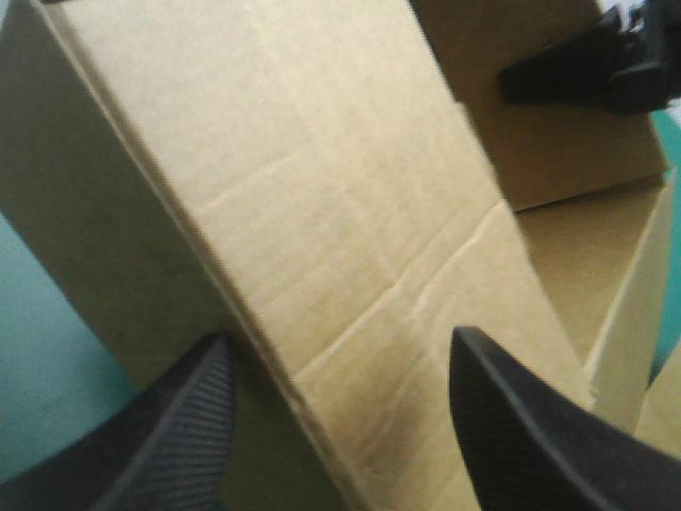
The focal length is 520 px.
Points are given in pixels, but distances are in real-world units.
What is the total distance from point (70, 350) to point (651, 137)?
38.0 cm

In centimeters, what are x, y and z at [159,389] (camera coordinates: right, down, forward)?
(-3.1, 2.8, 9.2)

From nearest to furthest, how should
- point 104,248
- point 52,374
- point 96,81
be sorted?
point 96,81 → point 104,248 → point 52,374

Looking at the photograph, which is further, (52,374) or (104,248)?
(52,374)

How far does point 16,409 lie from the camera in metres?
0.289

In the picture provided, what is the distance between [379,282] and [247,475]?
0.243 feet

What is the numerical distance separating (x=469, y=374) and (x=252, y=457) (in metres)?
0.077

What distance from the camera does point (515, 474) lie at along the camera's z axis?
8.2 cm

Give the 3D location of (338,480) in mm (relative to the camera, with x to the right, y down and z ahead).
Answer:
(1, 57, 120)

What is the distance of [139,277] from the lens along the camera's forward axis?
0.134m

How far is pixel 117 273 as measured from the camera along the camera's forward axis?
0.143 m

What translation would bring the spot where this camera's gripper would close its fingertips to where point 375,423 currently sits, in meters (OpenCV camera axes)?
(0.008, 0.016, 0.008)

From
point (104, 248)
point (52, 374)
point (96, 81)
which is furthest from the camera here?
point (52, 374)

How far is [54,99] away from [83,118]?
0.010 m

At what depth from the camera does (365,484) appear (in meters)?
0.122

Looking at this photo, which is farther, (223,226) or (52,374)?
(52,374)

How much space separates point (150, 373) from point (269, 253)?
0.080 m

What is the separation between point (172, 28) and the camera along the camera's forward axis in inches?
4.53

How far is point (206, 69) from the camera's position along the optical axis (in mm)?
119

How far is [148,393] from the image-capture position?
90 millimetres

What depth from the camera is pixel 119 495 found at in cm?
6.2

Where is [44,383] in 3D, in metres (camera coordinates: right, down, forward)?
(-0.164, 0.087, 0.298)

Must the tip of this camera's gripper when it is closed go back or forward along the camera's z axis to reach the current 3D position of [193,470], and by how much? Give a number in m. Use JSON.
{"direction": "back", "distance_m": 0.029}

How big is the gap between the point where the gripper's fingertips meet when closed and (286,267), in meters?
0.026

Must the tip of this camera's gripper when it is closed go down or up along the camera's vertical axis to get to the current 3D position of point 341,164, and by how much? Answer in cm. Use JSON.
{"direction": "up", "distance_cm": 4.9}

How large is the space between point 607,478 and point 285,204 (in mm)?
85
